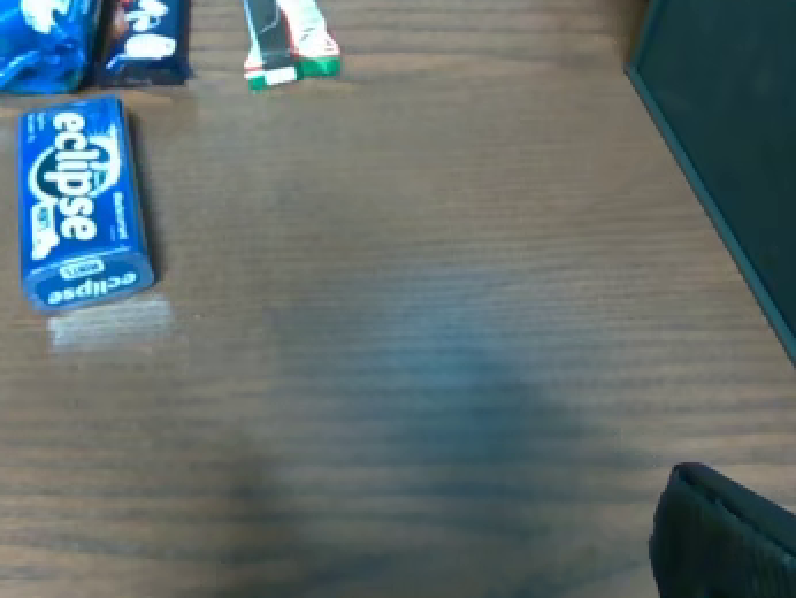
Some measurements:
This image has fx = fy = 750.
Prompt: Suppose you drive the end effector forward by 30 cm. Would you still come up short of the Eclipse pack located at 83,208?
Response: nope

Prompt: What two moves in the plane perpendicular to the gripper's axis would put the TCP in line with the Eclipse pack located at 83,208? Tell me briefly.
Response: Move the gripper 7.1 cm left and 2.6 cm down.

